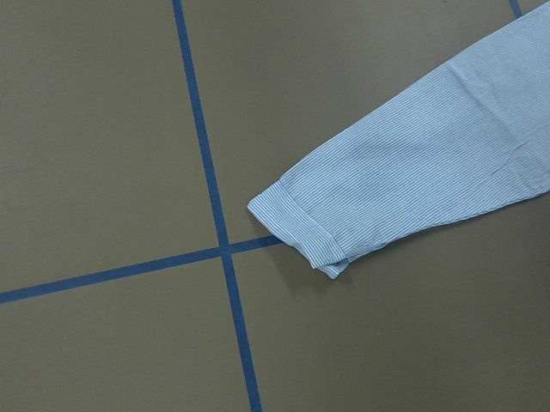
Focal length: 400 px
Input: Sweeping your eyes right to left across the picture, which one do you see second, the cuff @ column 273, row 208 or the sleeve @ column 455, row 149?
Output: the cuff
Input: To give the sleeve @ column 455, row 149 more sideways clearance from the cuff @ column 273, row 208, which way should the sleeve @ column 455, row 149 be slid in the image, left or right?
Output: right
